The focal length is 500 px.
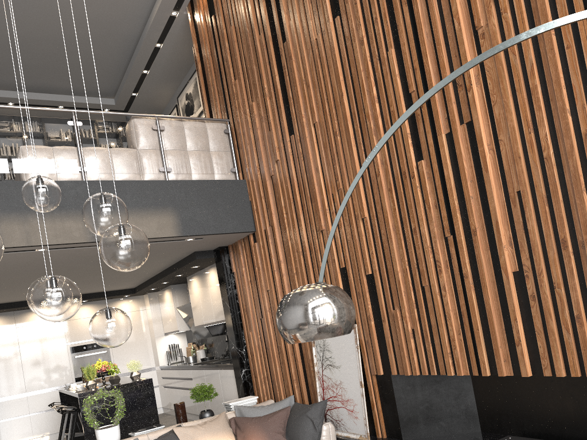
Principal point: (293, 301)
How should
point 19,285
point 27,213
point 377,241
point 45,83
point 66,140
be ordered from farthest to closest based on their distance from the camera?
1. point 45,83
2. point 19,285
3. point 66,140
4. point 27,213
5. point 377,241

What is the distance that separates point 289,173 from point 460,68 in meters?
3.44

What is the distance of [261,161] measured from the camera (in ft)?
17.5

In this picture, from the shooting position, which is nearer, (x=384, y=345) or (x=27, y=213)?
(x=384, y=345)

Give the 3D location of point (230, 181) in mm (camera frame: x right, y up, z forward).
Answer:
(-709, 1347, 5613)

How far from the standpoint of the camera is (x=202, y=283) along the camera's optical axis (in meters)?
7.52

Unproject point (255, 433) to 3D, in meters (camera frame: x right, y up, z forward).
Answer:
(-0.34, -1.16, 4.43)

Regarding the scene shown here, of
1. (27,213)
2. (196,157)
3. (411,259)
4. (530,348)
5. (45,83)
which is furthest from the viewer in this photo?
(45,83)

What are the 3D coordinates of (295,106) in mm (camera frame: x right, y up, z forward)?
(19, 1827, 4704)

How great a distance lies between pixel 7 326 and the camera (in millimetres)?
8474

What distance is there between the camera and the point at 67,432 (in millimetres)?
7355

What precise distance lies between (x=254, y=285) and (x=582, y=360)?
3.83 metres

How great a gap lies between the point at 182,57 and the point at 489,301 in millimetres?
6407

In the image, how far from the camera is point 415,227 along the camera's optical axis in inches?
143

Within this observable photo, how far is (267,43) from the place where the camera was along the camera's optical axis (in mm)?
4945

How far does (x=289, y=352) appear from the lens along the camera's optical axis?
17.7 feet

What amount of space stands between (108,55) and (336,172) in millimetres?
5181

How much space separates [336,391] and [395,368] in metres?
0.79

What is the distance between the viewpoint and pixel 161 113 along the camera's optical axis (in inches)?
365

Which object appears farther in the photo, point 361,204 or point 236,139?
point 236,139

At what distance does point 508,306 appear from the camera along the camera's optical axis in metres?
3.04

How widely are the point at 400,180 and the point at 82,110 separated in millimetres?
3288

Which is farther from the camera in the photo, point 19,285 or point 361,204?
point 19,285
